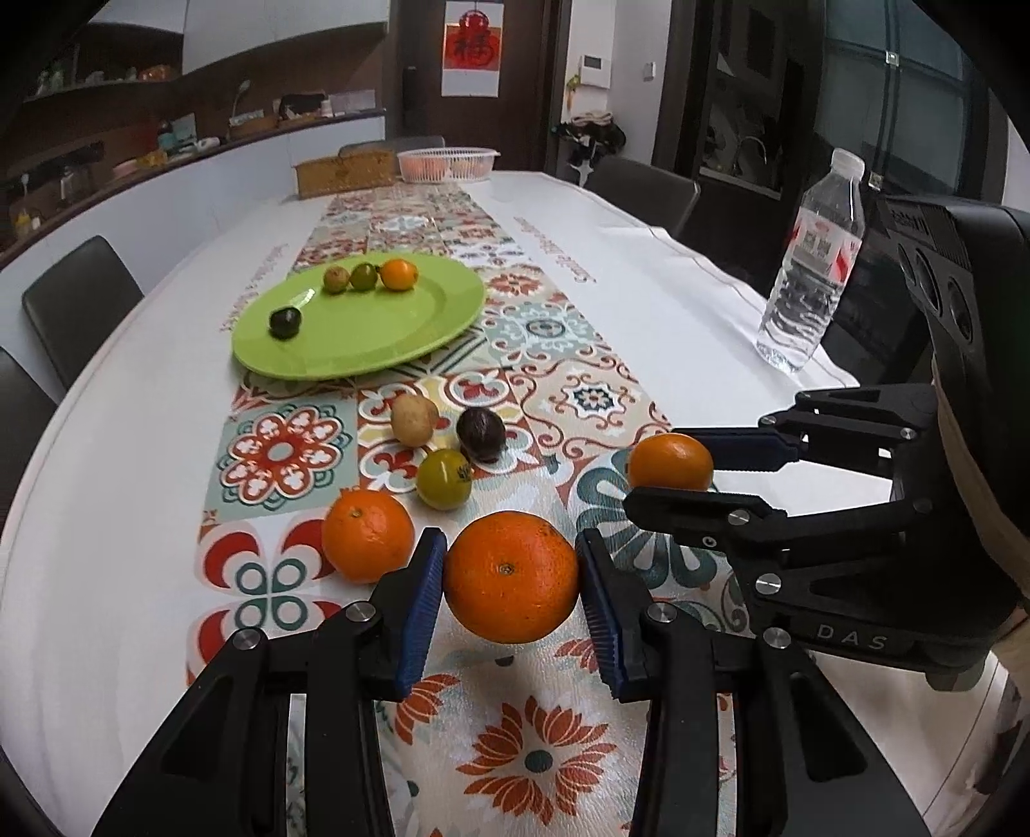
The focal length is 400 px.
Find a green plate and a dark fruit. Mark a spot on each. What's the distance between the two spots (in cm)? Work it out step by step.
Green plate: pixel (352, 332), depth ≈ 29.1 cm
Dark fruit: pixel (481, 428), depth ≈ 20.2 cm
Difference across the image ≈ 13.7 cm
Depth difference = 29.1 - 20.2 = 8.9 cm
Straight-line distance = sqrt(difference across the image^2 + depth difference^2) = sqrt(13.7^2 + 8.9^2) = 16.3 cm
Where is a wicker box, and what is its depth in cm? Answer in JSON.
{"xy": [362, 170], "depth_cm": 75.8}
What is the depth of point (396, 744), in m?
0.111
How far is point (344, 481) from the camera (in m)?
0.197
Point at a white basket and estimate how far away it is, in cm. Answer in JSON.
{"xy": [427, 164], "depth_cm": 78.3}
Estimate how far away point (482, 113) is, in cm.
173.0
